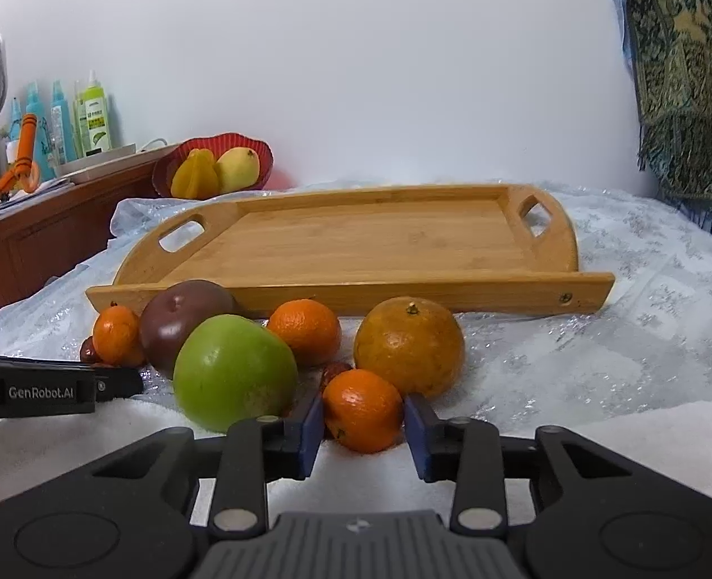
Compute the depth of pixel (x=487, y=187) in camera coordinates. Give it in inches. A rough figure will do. 17 inches
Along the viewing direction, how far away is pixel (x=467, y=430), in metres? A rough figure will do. 0.09 metres
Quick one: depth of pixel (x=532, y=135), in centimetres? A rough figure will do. 70 centimetres
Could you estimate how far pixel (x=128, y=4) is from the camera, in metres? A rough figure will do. 0.70 metres
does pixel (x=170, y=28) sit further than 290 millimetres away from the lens Yes
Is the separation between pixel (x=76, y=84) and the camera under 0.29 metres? No
